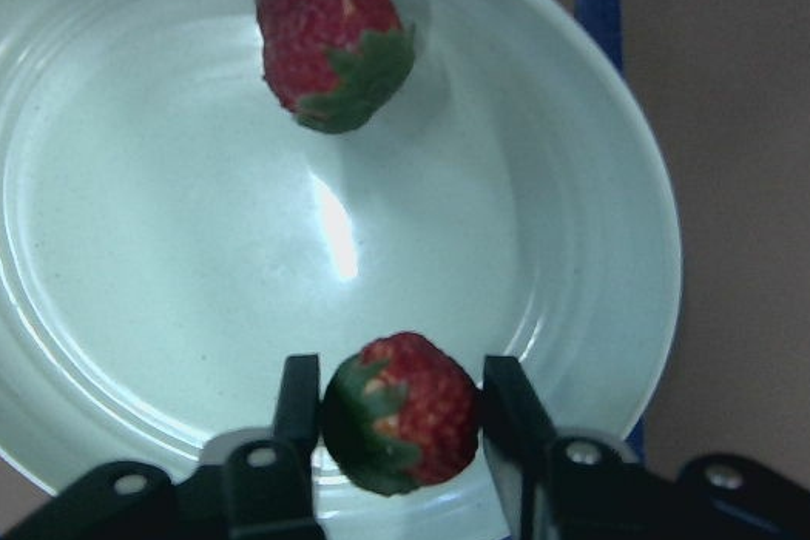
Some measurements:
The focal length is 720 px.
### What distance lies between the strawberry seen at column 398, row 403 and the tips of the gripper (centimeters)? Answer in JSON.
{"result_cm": 2.4}

